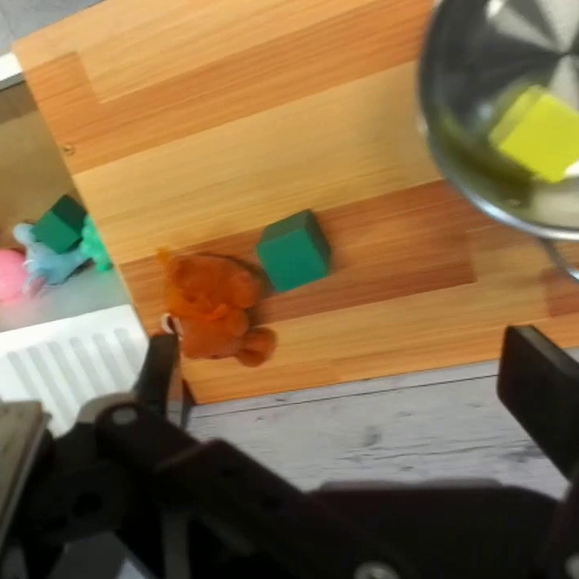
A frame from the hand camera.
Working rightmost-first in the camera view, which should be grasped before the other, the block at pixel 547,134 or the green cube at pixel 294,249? The block
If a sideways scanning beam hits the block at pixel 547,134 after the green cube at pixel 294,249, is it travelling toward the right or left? Right
